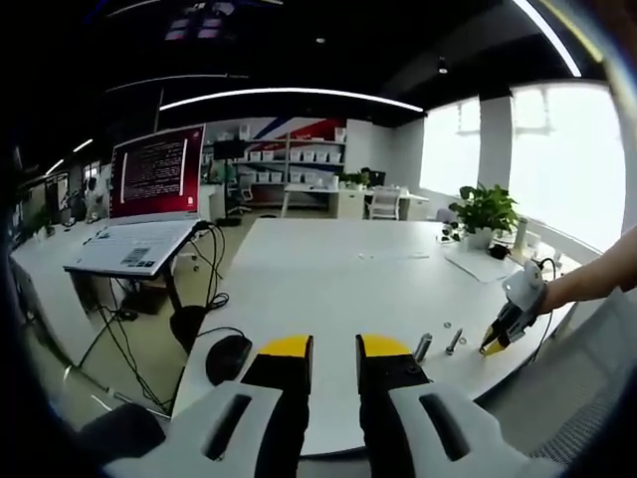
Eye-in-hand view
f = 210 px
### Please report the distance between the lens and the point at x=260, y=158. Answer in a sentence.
It's 5.311 meters away.

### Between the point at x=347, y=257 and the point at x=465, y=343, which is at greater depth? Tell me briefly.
The point at x=347, y=257, I'd say.

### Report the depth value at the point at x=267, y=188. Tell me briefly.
Somewhere near 5.506 meters.

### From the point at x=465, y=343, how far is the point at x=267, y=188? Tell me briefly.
About 5.806 meters, straight-line.

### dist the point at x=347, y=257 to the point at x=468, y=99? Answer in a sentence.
It comes to 4.121 meters.

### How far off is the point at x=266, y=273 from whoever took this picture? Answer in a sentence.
It's roughly 0.606 meters from the lens.

